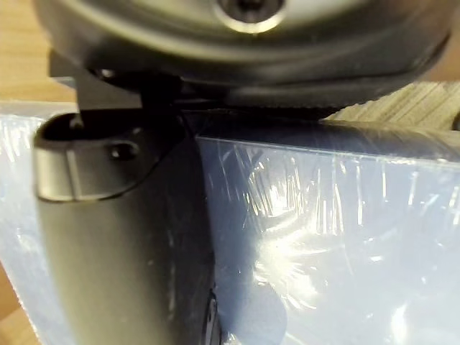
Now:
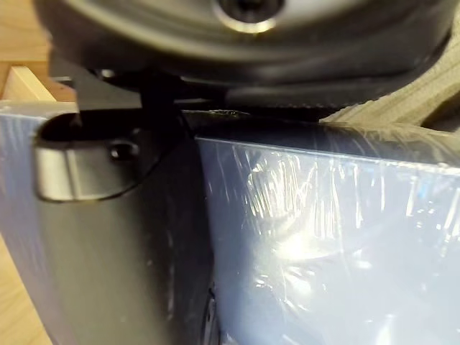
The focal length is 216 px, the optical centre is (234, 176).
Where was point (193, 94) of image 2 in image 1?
on the gripper
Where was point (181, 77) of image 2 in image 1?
on the gripper
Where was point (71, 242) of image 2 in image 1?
moved
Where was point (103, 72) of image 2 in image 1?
on the gripper
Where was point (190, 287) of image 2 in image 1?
on the gripper
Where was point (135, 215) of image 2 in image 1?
on the gripper
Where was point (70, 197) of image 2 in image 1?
moved
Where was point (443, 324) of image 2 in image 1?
out of view
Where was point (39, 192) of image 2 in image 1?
on the gripper
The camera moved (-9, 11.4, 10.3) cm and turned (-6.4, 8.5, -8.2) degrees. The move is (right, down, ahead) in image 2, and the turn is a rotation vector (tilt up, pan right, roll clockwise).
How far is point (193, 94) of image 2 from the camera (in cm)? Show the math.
Match in image 1: it moves with the camera, so can't triangulate
Estimated depth ≈ 5.3 cm
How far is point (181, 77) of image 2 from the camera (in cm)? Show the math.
Match in image 1: it moves with the camera, so can't triangulate
Estimated depth ≈ 4.5 cm
